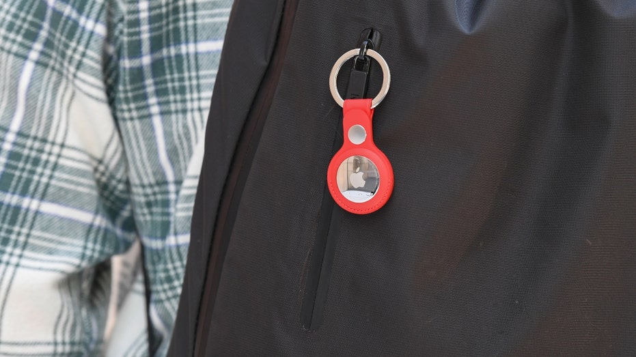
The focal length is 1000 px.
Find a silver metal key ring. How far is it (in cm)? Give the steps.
Location: (352, 55)
Endpoints: (329, 76), (390, 75)
Apparent span = sqrt((390 - 329)^2 + (76 - 75)^2) = 61 px
Actual span ≈ 3.7 cm
Distance = focal length * actual span / apparent span = 1000 * 3.7 / 61 = 60.7 cm
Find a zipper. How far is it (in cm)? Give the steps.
Location: (329, 208)
Endpoints: (307, 329), (370, 28)
Apparent span = sqrt((370 - 307)^2 + (329 - 28)^2) = 308 px
Actual span ≈ 19.2 cm
Distance = focal length * actual span / apparent span = 1000 * 19.2 / 308 = 62.3 cm
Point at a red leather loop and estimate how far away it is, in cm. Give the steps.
Location: (361, 149)
Endpoints: (356, 99), (364, 213)
Apparent span = sqrt((364 - 356)^2 + (213 - 99)^2) = 114 px
Actual span ≈ 7.0 cm
Distance = focal length * actual span / apparent span = 1000 * 7.0 / 114 = 61.4 cm
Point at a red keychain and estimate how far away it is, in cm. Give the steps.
Location: (360, 150)
Endpoints: (358, 49), (360, 213)
Apparent span = sqrt((360 - 358)^2 + (213 - 49)^2) = 164 px
Actual span ≈ 10.0 cm
Distance = focal length * actual span / apparent span = 1000 * 10.0 / 164 = 61.0 cm
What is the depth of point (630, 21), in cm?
57.7
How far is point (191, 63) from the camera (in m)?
0.751
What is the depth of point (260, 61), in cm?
66.0
